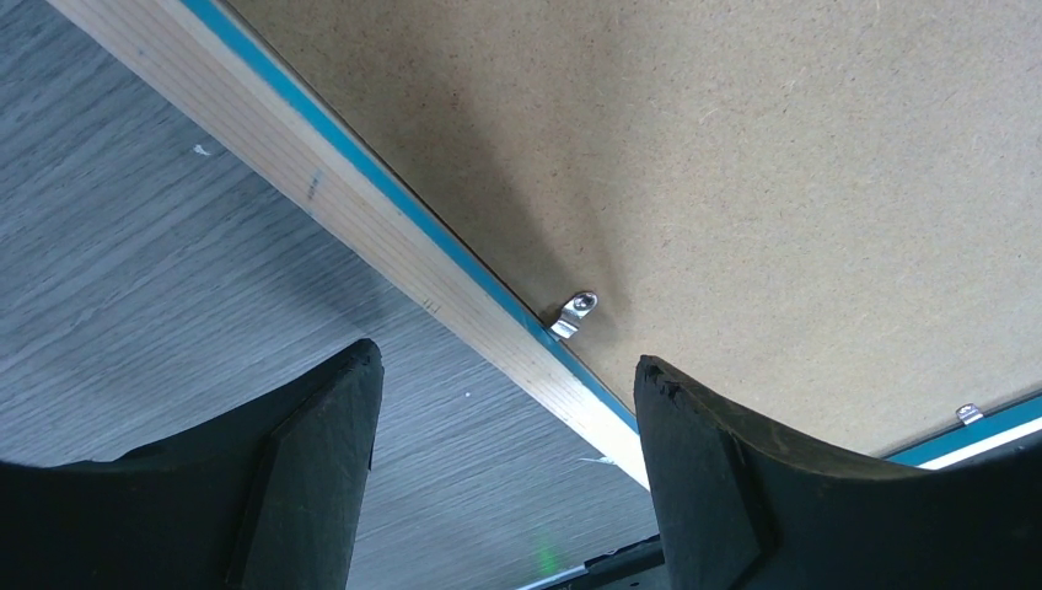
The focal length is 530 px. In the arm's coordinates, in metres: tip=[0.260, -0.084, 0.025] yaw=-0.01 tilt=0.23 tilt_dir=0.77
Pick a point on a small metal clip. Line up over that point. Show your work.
Small metal clip: pixel (967, 412)
Going straight down, the gripper lands at: (509, 358)
Offset right in the picture ~ 0.206 m
Offset up in the picture ~ -0.080 m
Picture right, in the arm's axes = (cos(yaw), sin(yaw)) = (cos(-0.01), sin(-0.01)) = (1.000, -0.010)
Picture up, in the arm's axes = (-sin(yaw), cos(yaw)) = (0.010, 1.000)
Move = offset right * picture right + offset up * picture up = 0.206 * (1.000, -0.010) + (-0.080) * (0.010, 1.000) = (0.205, -0.082) m
Target = tip + move = (0.260, -0.084) + (0.205, -0.082) = (0.465, -0.166) m
Length of the move = sqrt(0.205**2 + (-0.082)**2) = 0.221 m
Lined up already (within 0.02 m)? 0.221 >= 0.02, so no
